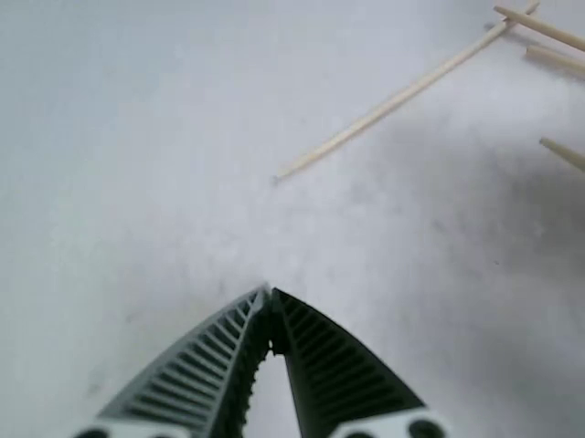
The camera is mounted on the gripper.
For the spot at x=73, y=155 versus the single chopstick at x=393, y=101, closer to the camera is the single chopstick at x=393, y=101.
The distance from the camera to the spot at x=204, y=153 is 27 centimeters.
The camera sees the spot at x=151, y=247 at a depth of 24 centimeters.
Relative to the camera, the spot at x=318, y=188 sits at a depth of 23 centimeters.
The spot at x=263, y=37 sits 30 centimeters from the camera.
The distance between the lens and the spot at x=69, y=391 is 22 centimeters.
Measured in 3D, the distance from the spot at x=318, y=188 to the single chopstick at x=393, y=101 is 7 centimeters.
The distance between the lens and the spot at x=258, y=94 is 28 centimeters.
